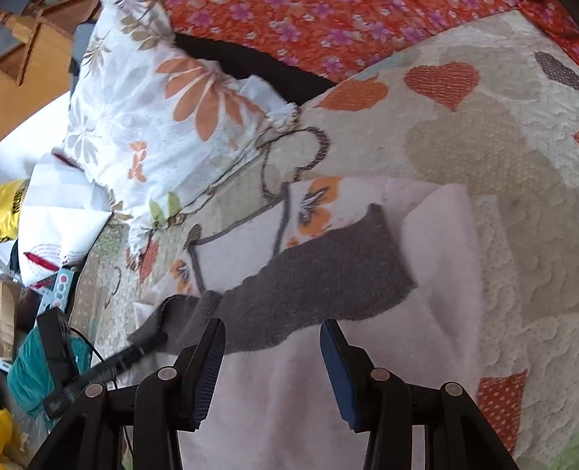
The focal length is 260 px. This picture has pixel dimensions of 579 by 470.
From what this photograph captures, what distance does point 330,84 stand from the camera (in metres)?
0.364

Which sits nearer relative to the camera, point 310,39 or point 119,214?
point 310,39

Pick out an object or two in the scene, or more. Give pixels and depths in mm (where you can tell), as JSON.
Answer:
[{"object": "orange floral cushion", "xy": [317, 12]}, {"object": "small pale pink garment", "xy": [434, 257], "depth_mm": 139}, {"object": "heart-patterned quilt", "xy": [526, 157]}, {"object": "white floral pillow", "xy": [158, 107], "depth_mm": 303}, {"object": "grey knit band", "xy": [317, 287]}]

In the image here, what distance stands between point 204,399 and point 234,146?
343mm

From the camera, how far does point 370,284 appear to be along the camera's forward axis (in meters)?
0.157

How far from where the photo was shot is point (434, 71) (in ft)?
0.693

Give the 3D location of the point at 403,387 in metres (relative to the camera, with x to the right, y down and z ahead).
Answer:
(0.039, 0.049, 0.068)

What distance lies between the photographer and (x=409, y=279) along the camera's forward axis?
145mm

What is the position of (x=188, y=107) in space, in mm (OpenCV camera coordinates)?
(-135, -178, 303)

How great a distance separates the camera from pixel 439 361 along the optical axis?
0.357 ft

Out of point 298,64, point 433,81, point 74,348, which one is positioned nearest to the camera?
point 433,81

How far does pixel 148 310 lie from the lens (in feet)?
1.165

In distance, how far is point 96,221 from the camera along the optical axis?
0.604 m

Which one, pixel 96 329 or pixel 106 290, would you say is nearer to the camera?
pixel 96 329

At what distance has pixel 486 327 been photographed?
11.1cm

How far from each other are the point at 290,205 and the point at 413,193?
0.383 ft

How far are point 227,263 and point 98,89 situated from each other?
0.374 metres

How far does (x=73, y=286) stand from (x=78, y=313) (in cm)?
11.2
